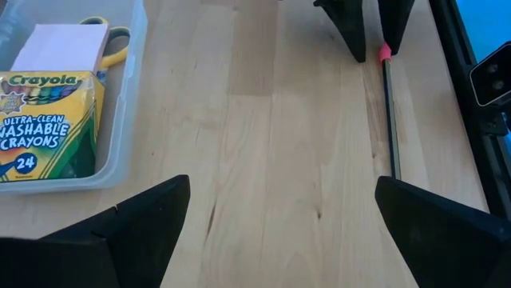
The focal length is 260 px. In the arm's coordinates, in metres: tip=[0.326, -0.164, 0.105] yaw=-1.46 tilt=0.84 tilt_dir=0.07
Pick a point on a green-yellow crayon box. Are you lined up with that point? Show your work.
Green-yellow crayon box: pixel (48, 120)
Where the gripper would land if lowered straight down: (265, 235)
Offset right in the picture ≈ -0.177 m
Offset up in the picture ≈ 0.082 m
Picture right, in the arm's axes = (cos(yaw), sin(yaw)) = (cos(-1.46), sin(-1.46)) = (0.111, -0.994)
Picture up, in the arm's axes = (-sin(yaw), cos(yaw)) = (0.994, 0.111)
Move = offset right × picture right + offset up × picture up = -0.177 × (0.111, -0.994) + 0.082 × (0.994, 0.111) = (0.062, 0.185) m
Goal = tip + move = (0.326, -0.164) + (0.062, 0.185) = (0.388, 0.021) m
Length of the move = √(0.062² + 0.185²) = 0.195 m
Lined up (within 0.02 m)? 0.195 ≥ 0.02, so no
